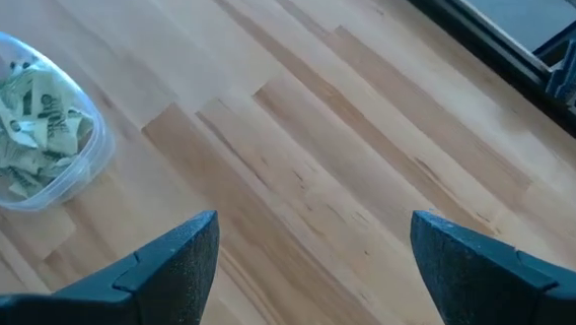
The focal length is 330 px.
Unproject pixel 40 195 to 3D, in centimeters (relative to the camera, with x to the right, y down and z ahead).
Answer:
(-18.8, 2.5, 24.7)

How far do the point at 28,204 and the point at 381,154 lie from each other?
0.934 ft

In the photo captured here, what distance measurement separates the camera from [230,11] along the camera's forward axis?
0.319m

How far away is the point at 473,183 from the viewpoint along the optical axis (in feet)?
0.936

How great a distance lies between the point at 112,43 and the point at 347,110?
22.7 cm

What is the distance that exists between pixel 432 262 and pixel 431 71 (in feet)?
0.863

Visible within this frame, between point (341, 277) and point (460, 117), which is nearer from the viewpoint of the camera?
point (341, 277)

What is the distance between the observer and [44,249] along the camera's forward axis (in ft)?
0.849

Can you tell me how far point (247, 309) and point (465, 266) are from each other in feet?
0.689

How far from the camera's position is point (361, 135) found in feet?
0.960

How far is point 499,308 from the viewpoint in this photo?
2.69 inches

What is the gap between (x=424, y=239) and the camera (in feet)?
0.319

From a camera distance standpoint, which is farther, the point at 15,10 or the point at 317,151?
the point at 15,10

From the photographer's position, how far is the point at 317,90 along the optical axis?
302 mm

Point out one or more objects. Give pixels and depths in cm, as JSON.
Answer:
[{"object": "bin", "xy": [23, 135], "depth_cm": 23.7}]

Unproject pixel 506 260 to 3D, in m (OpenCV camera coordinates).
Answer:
(0.048, 0.021, 0.071)

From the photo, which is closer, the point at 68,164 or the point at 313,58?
the point at 68,164

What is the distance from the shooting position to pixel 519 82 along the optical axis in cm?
30.3
